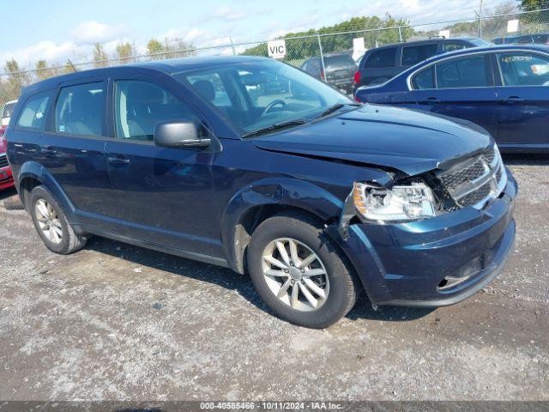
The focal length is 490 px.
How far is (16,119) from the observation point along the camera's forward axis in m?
5.47

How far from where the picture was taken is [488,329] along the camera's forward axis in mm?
3154

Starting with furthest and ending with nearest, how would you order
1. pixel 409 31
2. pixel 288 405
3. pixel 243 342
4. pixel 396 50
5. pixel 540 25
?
pixel 409 31, pixel 540 25, pixel 396 50, pixel 243 342, pixel 288 405

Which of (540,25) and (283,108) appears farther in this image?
(540,25)

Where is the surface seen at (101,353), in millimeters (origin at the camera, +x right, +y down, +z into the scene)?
(-1218, 1037, 3479)

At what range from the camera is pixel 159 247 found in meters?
4.18

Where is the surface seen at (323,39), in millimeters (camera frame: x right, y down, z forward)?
(1948, -6556, 19500)

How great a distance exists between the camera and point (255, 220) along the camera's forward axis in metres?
3.47

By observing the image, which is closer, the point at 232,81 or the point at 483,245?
the point at 483,245

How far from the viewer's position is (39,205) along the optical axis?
5410 mm

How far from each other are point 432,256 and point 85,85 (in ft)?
11.4

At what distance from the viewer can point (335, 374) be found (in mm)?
2924

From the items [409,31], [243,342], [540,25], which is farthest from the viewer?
[409,31]

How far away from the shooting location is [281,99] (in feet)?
13.3

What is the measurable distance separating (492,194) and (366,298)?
1.19 meters

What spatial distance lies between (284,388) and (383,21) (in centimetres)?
3874

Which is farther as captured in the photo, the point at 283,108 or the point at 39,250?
the point at 39,250

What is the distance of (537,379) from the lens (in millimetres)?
2670

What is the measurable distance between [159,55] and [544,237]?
749 inches

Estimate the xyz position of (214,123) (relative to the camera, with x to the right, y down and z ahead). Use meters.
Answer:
(-0.43, -0.59, 3.51)

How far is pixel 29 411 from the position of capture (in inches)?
117

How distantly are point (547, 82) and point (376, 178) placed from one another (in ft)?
15.4

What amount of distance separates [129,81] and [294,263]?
6.95 feet
